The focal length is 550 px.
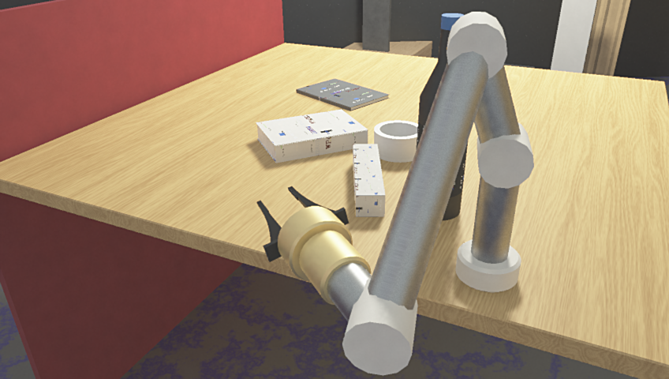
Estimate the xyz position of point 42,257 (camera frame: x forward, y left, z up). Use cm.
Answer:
(120.0, 64.1, -15.0)

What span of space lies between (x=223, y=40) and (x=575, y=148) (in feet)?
3.411

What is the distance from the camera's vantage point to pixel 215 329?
167.0 cm

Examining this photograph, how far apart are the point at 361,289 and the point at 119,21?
1036 millimetres

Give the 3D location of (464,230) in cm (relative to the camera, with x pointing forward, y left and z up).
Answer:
(81.9, -19.5, -6.2)

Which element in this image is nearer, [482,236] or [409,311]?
[409,311]

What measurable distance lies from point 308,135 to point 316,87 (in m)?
0.398

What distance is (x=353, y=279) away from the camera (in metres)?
0.527

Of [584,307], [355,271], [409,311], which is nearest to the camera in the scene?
[409,311]

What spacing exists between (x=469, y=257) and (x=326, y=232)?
0.698 feet

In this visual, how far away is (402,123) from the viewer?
108.9cm

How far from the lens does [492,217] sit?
0.655 metres

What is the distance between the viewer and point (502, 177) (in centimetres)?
61.8

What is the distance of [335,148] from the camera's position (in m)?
1.078

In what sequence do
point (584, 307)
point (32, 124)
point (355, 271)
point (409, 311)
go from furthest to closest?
point (32, 124), point (584, 307), point (355, 271), point (409, 311)

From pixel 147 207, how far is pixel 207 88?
0.649 meters

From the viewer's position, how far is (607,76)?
1516 mm

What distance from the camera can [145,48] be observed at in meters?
1.354

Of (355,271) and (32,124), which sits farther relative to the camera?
(32,124)

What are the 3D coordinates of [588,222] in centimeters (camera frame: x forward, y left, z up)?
(83.7, -38.9, -5.0)

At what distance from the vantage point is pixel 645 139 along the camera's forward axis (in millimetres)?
1121

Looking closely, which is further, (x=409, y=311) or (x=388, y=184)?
(x=388, y=184)

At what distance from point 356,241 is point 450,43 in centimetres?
33.7
